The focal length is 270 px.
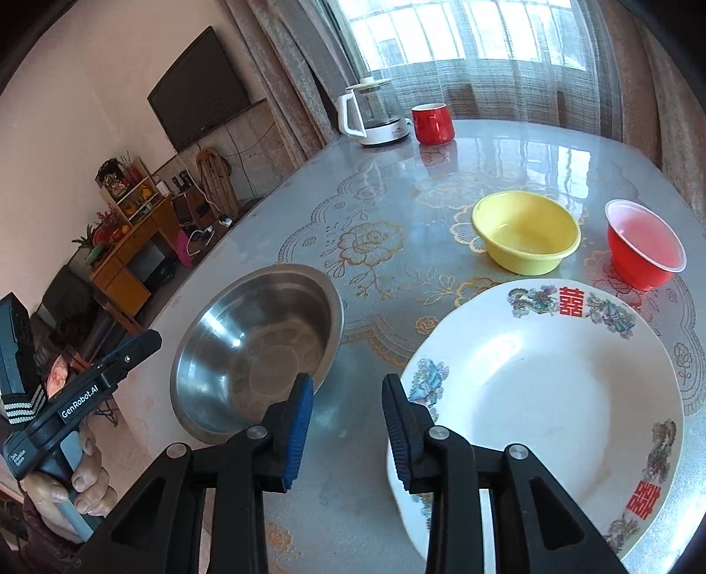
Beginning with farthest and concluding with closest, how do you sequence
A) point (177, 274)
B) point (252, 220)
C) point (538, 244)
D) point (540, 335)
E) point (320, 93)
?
point (177, 274), point (320, 93), point (252, 220), point (538, 244), point (540, 335)

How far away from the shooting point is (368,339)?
0.773 feet

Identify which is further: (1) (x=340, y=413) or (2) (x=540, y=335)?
(1) (x=340, y=413)

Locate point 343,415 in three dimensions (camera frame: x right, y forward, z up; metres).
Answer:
(-0.003, 0.197, -0.082)

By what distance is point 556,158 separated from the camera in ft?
1.121

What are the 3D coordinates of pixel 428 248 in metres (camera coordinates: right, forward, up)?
(0.090, 0.287, 0.066)

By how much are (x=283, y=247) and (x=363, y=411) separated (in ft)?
0.912

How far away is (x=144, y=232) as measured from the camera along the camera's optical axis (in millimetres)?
2071

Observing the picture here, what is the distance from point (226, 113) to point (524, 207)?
1.691 meters

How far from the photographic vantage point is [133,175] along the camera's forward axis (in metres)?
2.047

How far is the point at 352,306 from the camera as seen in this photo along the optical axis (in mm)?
266

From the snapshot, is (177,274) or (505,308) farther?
(177,274)

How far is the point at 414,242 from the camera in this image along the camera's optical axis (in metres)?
0.301

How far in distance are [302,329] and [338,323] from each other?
87 millimetres

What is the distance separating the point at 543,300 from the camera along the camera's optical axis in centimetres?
15.2

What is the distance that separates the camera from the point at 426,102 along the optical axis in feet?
2.579

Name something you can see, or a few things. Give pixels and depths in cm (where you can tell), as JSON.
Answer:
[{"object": "white flowered plate", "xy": [552, 389], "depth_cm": 13.3}, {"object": "large steel bowl", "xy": [256, 353], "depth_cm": 26.5}, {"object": "yellow bowl", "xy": [525, 230], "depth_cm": 24.7}, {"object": "red plastic bowl", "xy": [644, 243]}]

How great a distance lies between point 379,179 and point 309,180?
18.7 centimetres
